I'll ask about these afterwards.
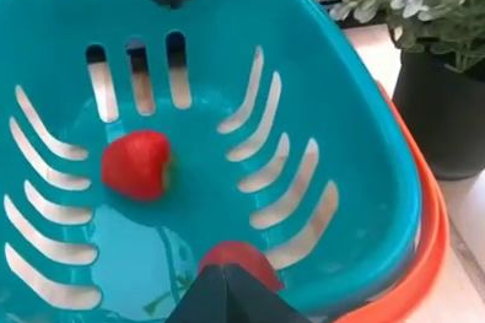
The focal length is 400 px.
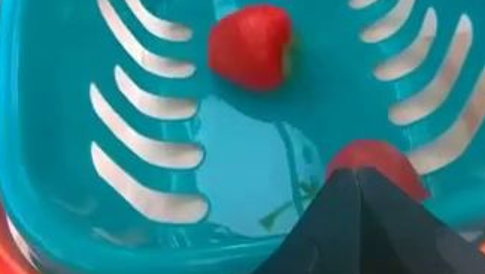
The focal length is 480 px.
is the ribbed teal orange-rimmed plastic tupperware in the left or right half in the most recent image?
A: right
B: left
B
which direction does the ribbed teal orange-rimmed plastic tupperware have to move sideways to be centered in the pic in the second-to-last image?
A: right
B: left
A
